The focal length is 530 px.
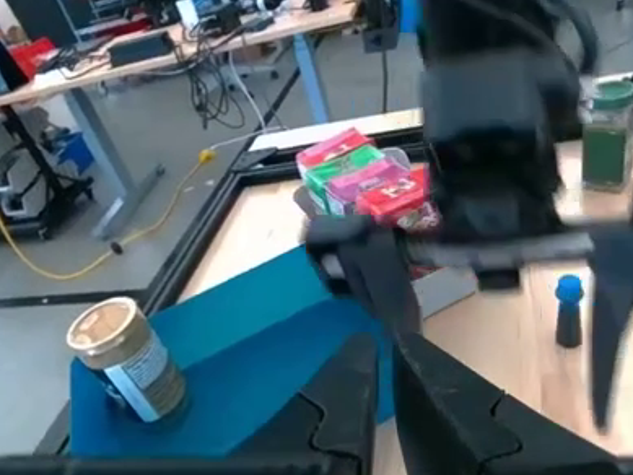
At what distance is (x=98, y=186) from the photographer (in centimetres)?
336.2

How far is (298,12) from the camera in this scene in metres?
2.06

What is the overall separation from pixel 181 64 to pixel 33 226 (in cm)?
142.8

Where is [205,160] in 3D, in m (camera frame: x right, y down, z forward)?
(-0.660, -0.459, 3.218)

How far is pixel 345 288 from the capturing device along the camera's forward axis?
0.951ft

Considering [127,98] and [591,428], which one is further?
[127,98]

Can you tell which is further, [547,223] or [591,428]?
[591,428]

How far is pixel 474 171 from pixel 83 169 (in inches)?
140.37

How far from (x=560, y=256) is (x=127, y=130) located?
4.23m

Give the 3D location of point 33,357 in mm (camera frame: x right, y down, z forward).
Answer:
(-1117, 474, 2090)

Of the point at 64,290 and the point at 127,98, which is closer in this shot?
the point at 64,290

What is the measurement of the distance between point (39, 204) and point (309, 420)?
3223mm

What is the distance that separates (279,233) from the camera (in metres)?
0.68

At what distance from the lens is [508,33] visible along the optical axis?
23.8 cm

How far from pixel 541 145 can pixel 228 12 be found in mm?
2157

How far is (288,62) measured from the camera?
4191 mm

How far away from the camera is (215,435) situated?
0.44 metres

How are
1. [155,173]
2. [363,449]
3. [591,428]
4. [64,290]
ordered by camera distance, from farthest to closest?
[155,173]
[64,290]
[591,428]
[363,449]

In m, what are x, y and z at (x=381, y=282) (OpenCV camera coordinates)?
(0.030, 0.020, 0.238)

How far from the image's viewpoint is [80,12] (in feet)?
15.08

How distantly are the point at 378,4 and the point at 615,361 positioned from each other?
2.21m

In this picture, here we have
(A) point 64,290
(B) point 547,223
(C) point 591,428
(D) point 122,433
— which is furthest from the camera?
(A) point 64,290

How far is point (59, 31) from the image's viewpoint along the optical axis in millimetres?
4751
